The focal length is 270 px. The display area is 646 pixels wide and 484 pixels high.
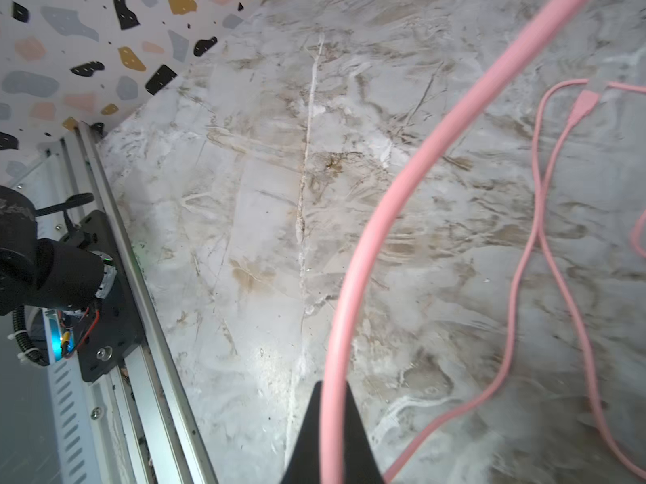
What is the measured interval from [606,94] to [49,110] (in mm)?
734

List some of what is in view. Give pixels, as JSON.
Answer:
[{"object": "pink cable", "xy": [369, 251]}]

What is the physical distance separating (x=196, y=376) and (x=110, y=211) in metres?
0.26

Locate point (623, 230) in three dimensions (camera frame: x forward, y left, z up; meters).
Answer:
(0.201, -0.232, 0.008)

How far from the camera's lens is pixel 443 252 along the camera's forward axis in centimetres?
23.4

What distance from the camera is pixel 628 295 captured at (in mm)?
187

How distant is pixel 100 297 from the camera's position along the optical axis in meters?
0.31

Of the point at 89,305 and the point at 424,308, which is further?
the point at 89,305

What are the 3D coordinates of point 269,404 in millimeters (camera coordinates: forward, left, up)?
(234, 44, -129)

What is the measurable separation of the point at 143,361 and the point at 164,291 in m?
0.07

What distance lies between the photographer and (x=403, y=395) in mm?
207

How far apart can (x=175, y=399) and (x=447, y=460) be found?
0.23 meters

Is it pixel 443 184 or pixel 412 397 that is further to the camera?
pixel 443 184

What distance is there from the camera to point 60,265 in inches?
10.84

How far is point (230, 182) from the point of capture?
33.5cm

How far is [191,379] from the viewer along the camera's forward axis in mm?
262

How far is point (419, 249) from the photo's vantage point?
0.24 metres

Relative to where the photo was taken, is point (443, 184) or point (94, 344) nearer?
point (443, 184)
